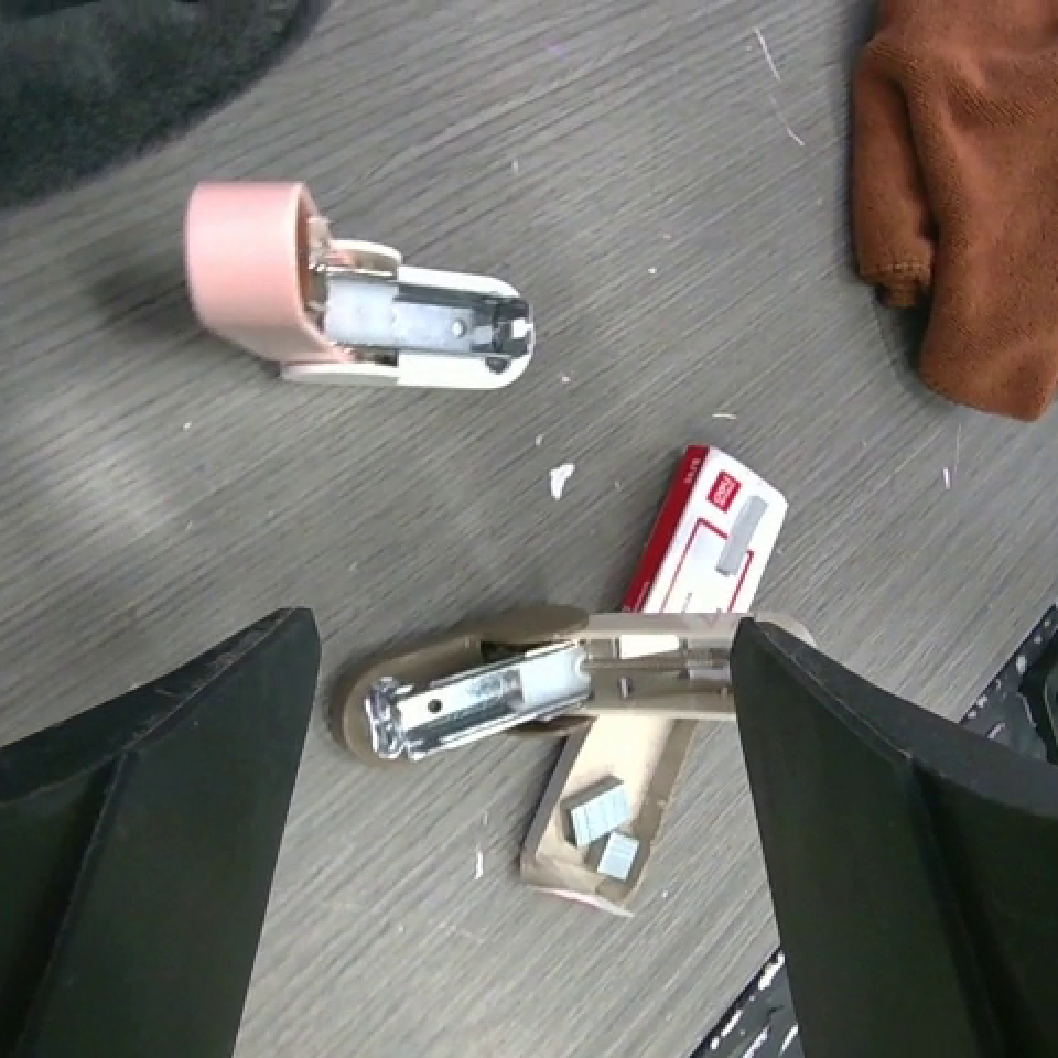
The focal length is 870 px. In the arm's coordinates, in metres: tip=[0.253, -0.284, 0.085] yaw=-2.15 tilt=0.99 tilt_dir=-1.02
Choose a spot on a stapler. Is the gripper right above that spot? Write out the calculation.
Stapler: at (360, 329)
Where the gripper would land: (363, 595)
Offset right in the picture ~ -0.011 m
Offset up in the picture ~ 0.059 m
Picture right, in the arm's axes = (cos(yaw), sin(yaw)) = (cos(-2.15), sin(-2.15)) = (-0.547, -0.837)
Picture up, in the arm's axes = (-sin(yaw), cos(yaw)) = (0.837, -0.547)
Move = offset right * picture right + offset up * picture up = -0.011 * (-0.547, -0.837) + 0.059 * (0.837, -0.547) = (0.055, -0.023) m
Goal = tip + move = (0.253, -0.284) + (0.055, -0.023) = (0.308, -0.307) m
Distance to move = sqrt(0.055**2 + (-0.023)**2) = 0.060 m
Lined up (within 0.02 m)? 0.060 >= 0.02, so no
